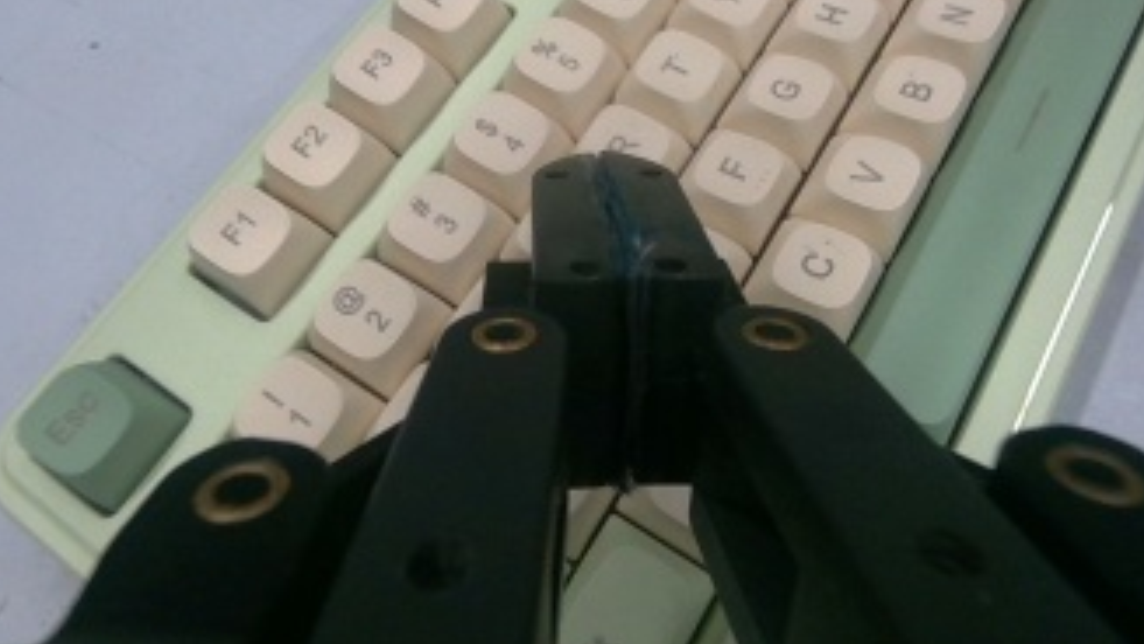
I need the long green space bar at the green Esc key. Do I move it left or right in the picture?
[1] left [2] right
1
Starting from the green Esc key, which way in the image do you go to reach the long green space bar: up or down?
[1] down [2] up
2
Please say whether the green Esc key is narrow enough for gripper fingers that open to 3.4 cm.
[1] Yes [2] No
1
